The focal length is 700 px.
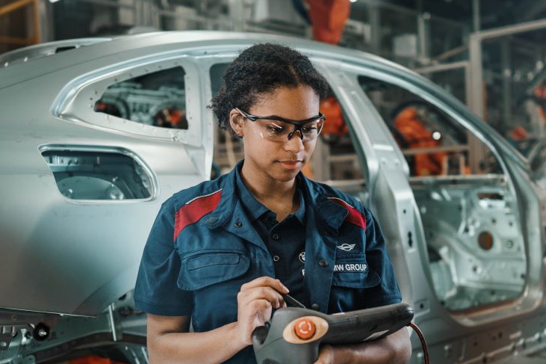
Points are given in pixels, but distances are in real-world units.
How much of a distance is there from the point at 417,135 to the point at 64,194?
28.2 ft

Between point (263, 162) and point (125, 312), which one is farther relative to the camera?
point (125, 312)

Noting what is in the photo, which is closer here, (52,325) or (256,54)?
(256,54)

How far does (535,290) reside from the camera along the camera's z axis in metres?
3.95

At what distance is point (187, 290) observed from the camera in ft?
5.03

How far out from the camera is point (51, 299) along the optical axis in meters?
1.94

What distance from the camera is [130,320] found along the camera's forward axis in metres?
2.29

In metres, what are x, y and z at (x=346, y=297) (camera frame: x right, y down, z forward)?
(0.17, 0.27, 1.58)

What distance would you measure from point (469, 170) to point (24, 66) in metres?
7.29

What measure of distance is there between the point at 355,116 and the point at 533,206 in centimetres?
158

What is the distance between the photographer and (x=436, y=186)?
4.47 meters

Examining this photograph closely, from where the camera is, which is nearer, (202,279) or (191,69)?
(202,279)

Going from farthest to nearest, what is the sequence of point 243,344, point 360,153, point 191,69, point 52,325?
point 360,153 > point 191,69 > point 52,325 > point 243,344

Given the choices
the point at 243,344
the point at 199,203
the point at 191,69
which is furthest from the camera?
the point at 191,69

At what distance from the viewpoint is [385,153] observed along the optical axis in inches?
121

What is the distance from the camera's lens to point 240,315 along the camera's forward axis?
1.32 m

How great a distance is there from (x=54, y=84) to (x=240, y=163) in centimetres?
86

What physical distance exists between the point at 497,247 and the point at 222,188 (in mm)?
3154

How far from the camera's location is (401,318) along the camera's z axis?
1.42 m

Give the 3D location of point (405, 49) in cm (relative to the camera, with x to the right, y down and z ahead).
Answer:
(251, -248, 1341)

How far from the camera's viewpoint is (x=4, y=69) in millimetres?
2405

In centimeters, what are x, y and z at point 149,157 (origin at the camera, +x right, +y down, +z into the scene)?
(-40, -8, 229)

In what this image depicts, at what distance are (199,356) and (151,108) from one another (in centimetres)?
262
